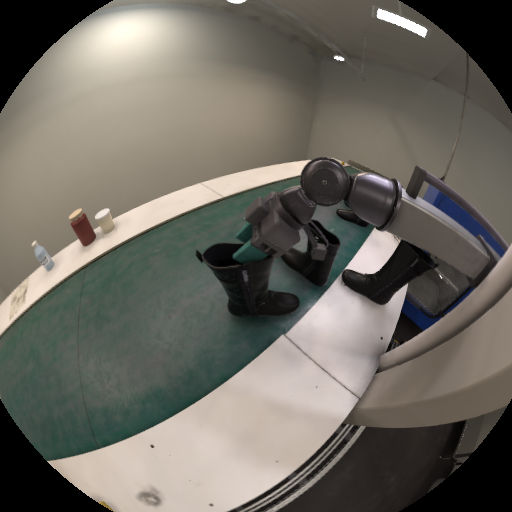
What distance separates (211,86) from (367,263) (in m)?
2.245

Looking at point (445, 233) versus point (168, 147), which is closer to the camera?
point (445, 233)

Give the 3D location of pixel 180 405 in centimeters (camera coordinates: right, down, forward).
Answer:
(-17.5, 34.6, 27.8)

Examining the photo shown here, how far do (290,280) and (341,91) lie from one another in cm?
354.7

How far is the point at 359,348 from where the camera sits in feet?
1.268

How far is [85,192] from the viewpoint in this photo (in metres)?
1.080

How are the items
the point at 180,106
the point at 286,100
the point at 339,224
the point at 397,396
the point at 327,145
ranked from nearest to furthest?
the point at 397,396 → the point at 339,224 → the point at 180,106 → the point at 286,100 → the point at 327,145

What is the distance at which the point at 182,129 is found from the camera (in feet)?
4.784

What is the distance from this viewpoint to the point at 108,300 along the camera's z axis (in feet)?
1.440

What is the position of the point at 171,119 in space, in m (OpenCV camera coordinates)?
(-0.877, -1.417, 1.299)

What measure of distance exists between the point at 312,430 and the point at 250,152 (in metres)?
2.810

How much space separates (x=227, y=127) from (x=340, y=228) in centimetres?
194.6

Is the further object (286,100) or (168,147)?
(286,100)

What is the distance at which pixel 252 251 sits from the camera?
0.948 ft

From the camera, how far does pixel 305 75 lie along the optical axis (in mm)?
1788

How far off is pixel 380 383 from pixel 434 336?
0.172 metres

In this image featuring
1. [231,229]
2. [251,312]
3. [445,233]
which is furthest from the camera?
[231,229]

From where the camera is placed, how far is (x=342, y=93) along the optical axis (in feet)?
6.212

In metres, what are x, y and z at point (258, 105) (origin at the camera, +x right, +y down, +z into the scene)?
(0.034, -2.073, 1.814)

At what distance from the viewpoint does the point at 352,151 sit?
96.93 inches

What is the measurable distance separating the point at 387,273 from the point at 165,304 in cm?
66.1

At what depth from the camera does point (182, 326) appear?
426 mm

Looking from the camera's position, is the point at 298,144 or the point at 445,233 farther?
the point at 298,144
